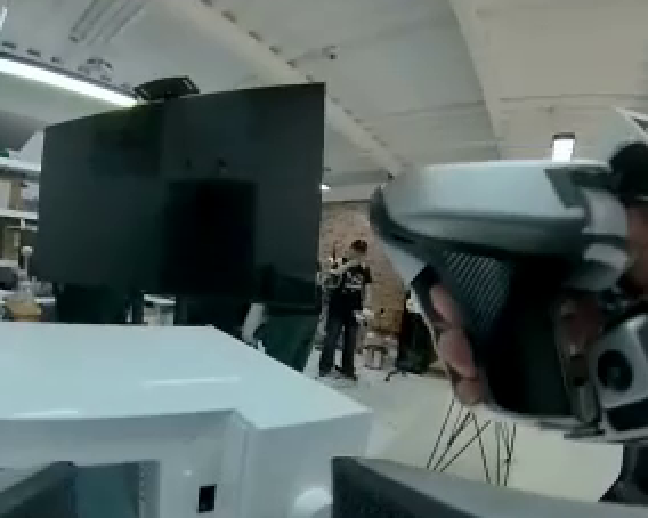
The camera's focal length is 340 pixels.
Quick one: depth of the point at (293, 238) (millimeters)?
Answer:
1079 mm
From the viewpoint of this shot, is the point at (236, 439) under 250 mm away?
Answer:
Yes
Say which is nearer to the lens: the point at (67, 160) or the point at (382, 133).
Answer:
The point at (67, 160)
